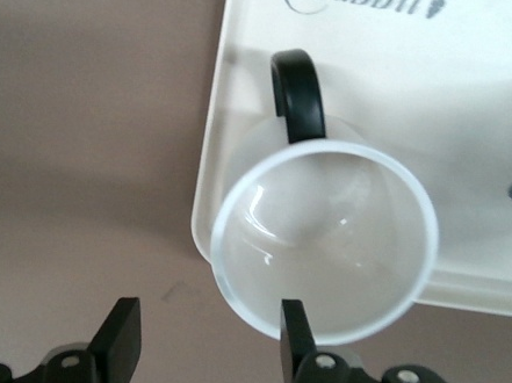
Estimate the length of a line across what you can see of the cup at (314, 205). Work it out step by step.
Actual size ≈ 8.7 cm
Edges: (219, 288), (378, 150)
Size in the image = √((378 - 219)² + (288 - 150)²) = 211 px
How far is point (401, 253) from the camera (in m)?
0.21
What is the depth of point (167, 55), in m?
0.25
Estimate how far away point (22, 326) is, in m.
0.30
